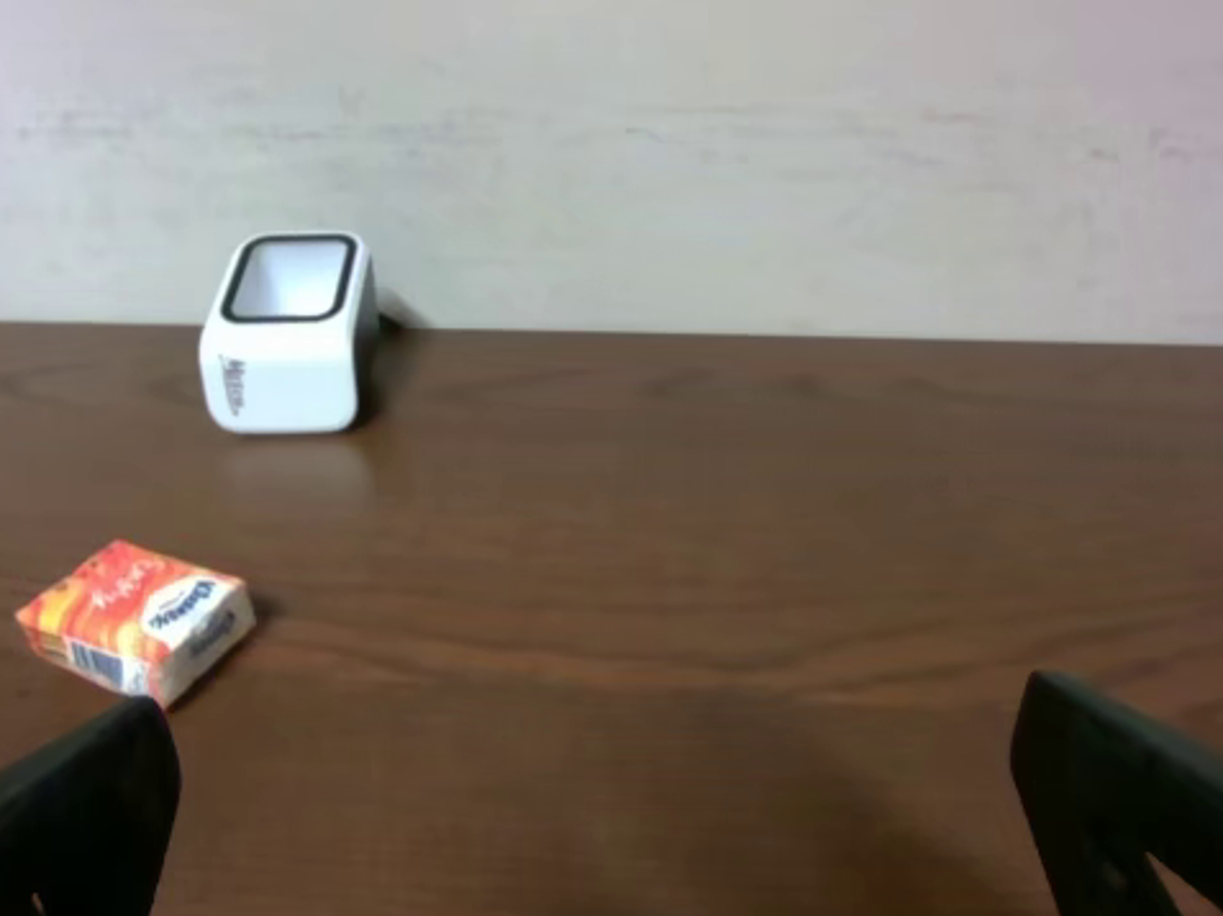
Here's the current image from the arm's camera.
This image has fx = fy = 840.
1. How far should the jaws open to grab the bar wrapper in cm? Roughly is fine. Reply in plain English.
Around 5 centimetres, I'd say.
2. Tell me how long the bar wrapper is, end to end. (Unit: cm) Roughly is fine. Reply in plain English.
Roughly 8 centimetres at its longest.
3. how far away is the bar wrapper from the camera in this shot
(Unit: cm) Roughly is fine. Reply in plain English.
Depth: 31 centimetres.
